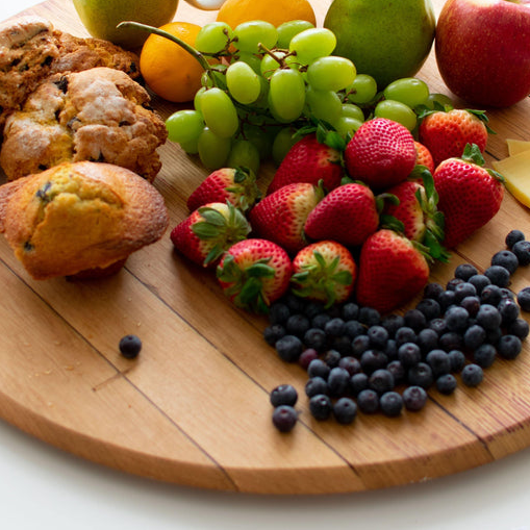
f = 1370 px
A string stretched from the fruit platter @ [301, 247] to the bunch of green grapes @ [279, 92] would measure 9.6 centimeters.
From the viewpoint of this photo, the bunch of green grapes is 78.2 centimeters away.
